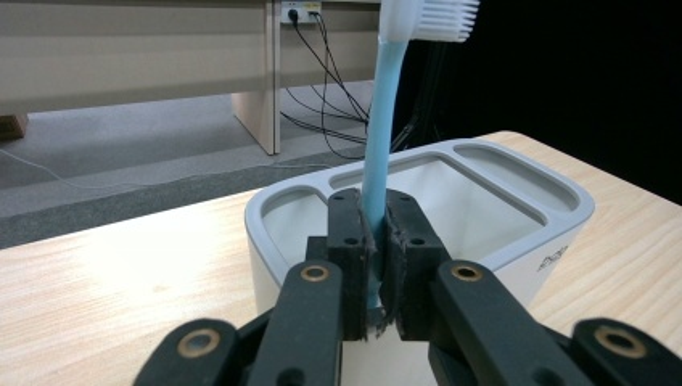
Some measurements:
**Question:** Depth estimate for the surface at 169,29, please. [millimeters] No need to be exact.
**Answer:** 1216 millimeters

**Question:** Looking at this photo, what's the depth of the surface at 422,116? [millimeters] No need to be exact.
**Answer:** 1368 millimeters

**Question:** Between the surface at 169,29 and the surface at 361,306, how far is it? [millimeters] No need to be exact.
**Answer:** 1419 millimeters

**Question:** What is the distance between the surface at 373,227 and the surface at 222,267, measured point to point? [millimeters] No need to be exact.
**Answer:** 187 millimeters

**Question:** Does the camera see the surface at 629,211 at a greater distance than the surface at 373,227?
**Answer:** yes

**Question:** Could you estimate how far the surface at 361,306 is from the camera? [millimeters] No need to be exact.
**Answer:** 81 millimeters

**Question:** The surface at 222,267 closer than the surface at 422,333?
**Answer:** no

